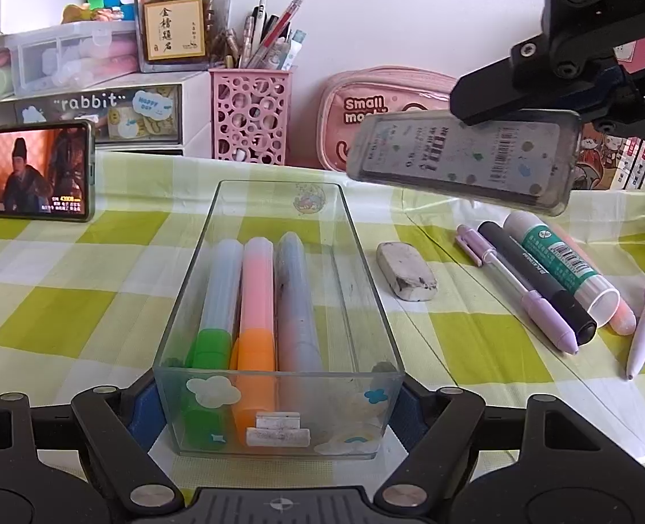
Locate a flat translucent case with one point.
column 462, row 159
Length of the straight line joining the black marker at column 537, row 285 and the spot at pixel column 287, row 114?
25.2 cm.
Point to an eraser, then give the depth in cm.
column 406, row 271, 23.4 cm
